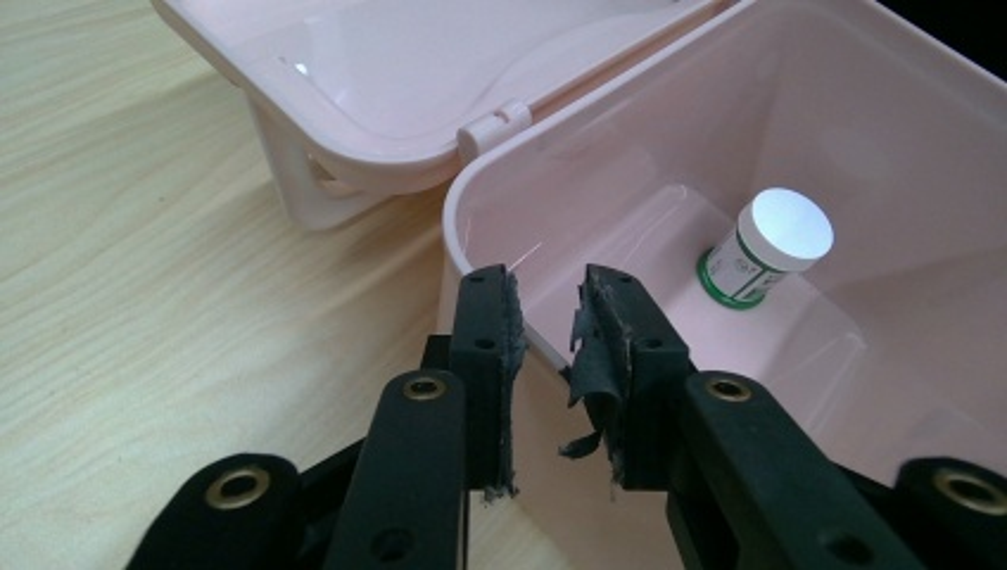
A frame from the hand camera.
If a robot mixed up left and right and fetched what it thought was the left one of the small white-capped bottle at x=777, y=241 and the lid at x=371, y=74 in this image, which would it bring, the small white-capped bottle at x=777, y=241 or the lid?
Answer: the small white-capped bottle
Should a gripper that must stay clear of the small white-capped bottle at x=777, y=241 avoid moving left from the lid, as seen by the camera?
Answer: no
If a gradient fades the image to black at its bottom edge, which of the small white-capped bottle at x=777, y=241 or the lid would be dimmed more?
Answer: the small white-capped bottle
Rotate this image 180 degrees: would the lid then appear higher than the small white-capped bottle at x=777, y=241?
Answer: no
